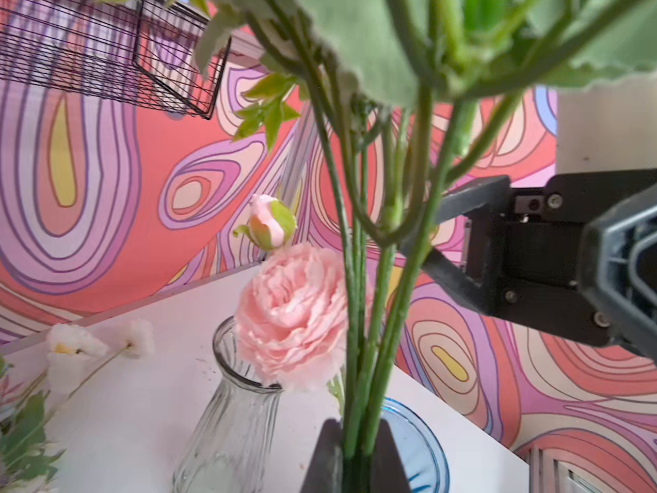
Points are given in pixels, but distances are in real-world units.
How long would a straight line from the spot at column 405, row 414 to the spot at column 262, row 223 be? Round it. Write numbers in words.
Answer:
Nine inches.
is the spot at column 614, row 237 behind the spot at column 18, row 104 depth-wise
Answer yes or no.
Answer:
No.
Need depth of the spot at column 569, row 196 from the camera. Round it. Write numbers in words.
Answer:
Six inches.
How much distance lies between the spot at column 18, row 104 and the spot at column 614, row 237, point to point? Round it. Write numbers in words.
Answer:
Twenty-two inches.
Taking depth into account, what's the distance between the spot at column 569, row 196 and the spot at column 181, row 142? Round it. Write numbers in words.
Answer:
Twenty-four inches.
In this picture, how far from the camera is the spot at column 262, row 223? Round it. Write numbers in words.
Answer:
Eight inches.
